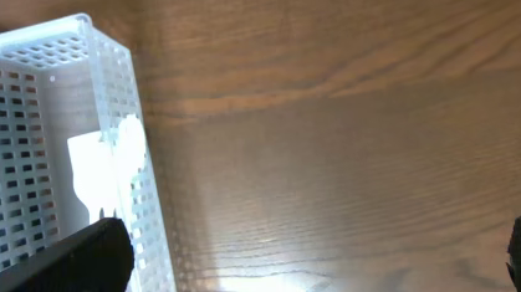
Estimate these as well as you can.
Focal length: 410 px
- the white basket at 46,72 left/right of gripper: Left.
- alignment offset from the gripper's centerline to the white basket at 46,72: Left 28.8 centimeters / down 8.0 centimeters.
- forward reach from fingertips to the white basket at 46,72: 33.1 centimeters.
